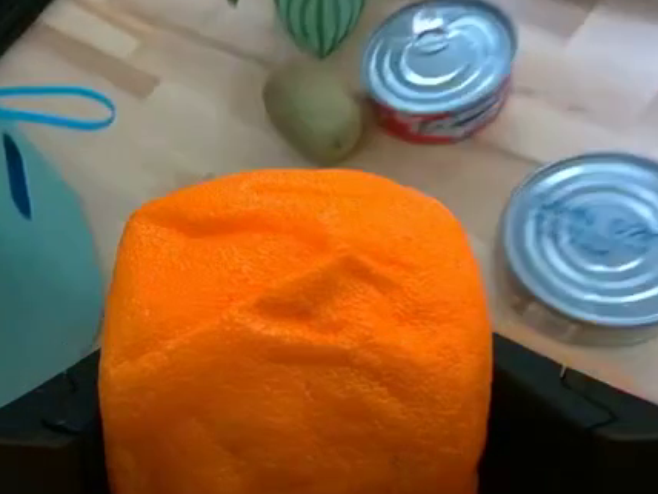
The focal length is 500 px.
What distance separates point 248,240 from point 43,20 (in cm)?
52.0

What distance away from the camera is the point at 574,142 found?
29.1 cm

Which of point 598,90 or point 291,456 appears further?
point 598,90

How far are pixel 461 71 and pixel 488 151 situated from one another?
0.047 meters

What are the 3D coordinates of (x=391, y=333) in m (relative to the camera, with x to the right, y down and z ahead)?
(0.008, 0.012, 0.070)

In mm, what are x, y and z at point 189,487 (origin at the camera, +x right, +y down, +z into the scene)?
(-19, 32, 64)

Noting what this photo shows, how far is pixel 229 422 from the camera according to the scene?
65mm

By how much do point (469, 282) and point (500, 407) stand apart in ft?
0.063

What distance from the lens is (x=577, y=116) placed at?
0.974 feet

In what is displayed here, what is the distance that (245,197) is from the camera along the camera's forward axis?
0.080 metres

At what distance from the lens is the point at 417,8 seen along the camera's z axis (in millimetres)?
313

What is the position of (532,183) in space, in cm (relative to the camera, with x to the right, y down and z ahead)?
(9.5, -3.0, 25.1)

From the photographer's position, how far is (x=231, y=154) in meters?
0.339

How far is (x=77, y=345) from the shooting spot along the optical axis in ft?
0.934

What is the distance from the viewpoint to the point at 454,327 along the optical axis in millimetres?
73

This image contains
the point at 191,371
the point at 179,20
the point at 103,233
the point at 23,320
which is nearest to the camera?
the point at 191,371

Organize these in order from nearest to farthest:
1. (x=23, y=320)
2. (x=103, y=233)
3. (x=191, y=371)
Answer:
(x=191, y=371), (x=23, y=320), (x=103, y=233)

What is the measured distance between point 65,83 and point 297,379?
0.443 meters

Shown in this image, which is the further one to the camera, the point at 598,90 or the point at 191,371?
the point at 598,90

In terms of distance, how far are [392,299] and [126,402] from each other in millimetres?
39

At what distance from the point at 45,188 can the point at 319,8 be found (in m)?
0.198

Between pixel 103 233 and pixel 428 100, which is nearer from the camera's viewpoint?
pixel 428 100

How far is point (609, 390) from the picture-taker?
7.4 cm
